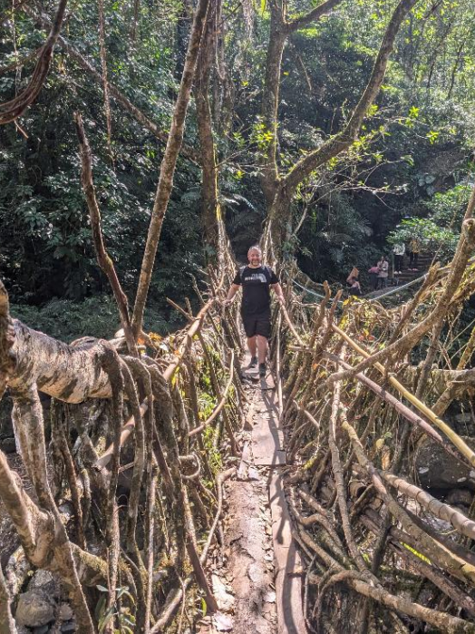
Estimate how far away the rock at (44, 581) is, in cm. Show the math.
Edges: (30, 580), (57, 586)
True size ≈ 15.4 cm
Apparent size = sqrt((57 - 30)^2 + (586 - 580)^2) = 28 px
Focal length ≈ 570 px
Depth = focal length * true size / apparent size = 570 * 15.4 / 28 = 313.5 cm
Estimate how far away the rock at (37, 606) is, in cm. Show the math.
Edges: (15, 610), (54, 610)
True size ≈ 20.9 cm
Apparent size = 54 - 15 = 39 px
Depth = focal length * true size / apparent size = 570 * 20.9 / 39 = 305.5 cm
